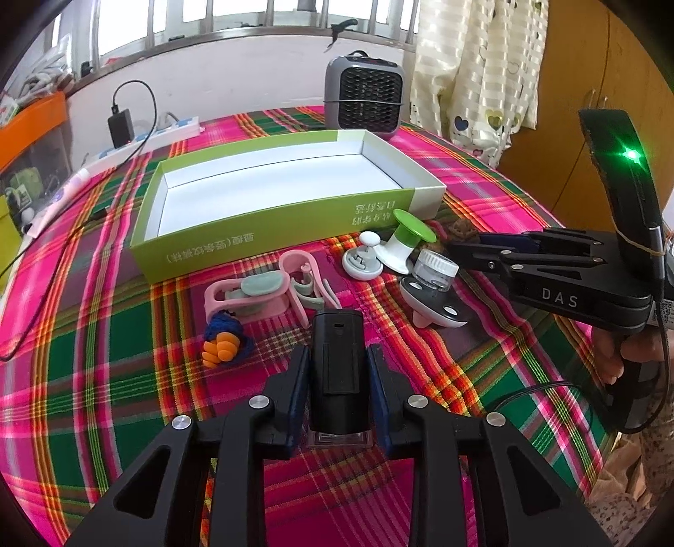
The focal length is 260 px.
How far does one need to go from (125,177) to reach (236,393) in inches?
14.16

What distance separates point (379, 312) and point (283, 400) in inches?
3.40

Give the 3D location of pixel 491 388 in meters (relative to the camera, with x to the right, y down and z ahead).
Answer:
(0.090, 0.059, 0.123)

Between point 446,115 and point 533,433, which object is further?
point 446,115

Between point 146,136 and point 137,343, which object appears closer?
point 137,343

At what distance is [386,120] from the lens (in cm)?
31.9

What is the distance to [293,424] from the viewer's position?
7.2 centimetres

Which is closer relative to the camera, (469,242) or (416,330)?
(416,330)

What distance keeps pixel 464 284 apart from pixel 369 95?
0.29 m

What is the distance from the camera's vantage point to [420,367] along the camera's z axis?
0.13m

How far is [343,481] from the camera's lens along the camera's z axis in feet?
0.30

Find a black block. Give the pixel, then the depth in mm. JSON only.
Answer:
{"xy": [336, 362], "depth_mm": 109}

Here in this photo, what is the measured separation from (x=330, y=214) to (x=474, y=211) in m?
0.17

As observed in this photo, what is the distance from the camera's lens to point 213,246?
0.490ft

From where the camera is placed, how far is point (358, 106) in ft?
0.97

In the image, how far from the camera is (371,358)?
10.7 centimetres

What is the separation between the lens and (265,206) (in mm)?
209

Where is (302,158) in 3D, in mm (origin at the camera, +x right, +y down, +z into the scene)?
(-39, -147, 272)
